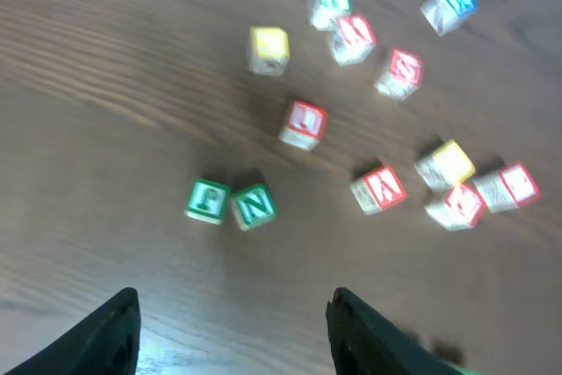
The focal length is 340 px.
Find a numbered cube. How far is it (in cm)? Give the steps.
Location: (507, 188)
Opposite edges: (499, 169), (514, 207)
Apparent span = √((514 − 499)² + (207 − 169)²) = 41 px
Actual span ≈ 3.7 cm
Depth = focal length × actual span / apparent span = 340 × 3.7 / 41 = 30.7 cm
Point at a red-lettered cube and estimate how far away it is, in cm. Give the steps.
Location: (456, 207)
Opposite edges: (441, 224), (475, 190)
Apparent span = √((475 − 441)² + (224 − 190)²) = 48 px
Actual span ≈ 4.2 cm
Depth = focal length × actual span / apparent span = 340 × 4.2 / 48 = 29.8 cm
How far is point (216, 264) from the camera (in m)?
0.30
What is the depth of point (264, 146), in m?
0.33
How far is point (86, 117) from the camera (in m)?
0.32
